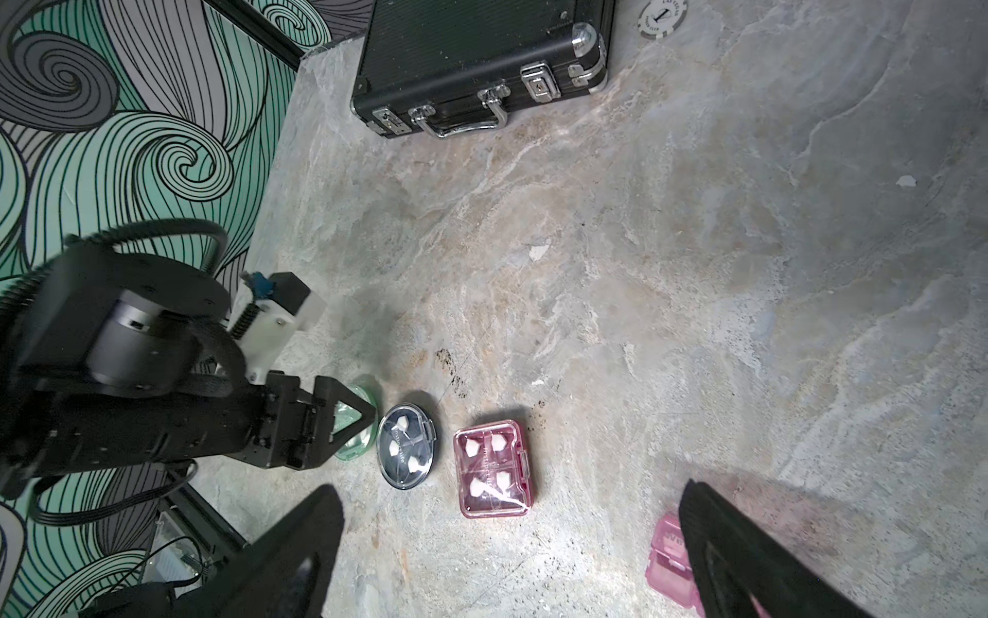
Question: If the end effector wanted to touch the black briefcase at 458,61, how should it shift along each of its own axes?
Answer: left by 4.4 cm, up by 13.6 cm and forward by 33.7 cm

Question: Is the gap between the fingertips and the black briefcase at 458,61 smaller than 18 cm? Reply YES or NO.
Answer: NO

